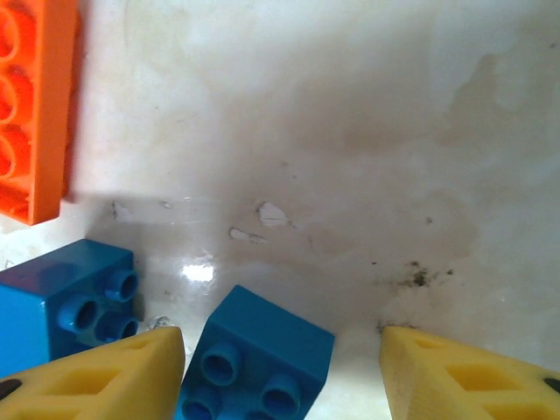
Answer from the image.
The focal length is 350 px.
Prompt: Scanning the photo from left to right, which object comes up first: the small blue brick at (258, 359) or the orange brick at (31, 105)?
Response: The orange brick.

Prompt: For someone opposite the camera, to bring the orange brick at (31, 105) closer to the small blue brick at (258, 359), should I say move it to your left or right?
Response: Left.

Prompt: Picture a shutter sliding down over the image from the top. Which gets covered first: the orange brick at (31, 105) or the small blue brick at (258, 359)?
Response: The orange brick.

